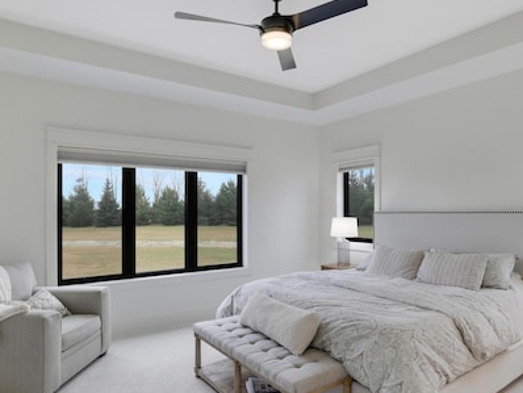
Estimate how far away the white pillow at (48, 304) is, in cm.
321.6
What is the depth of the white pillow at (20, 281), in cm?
329.3
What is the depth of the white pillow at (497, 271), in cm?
329.5
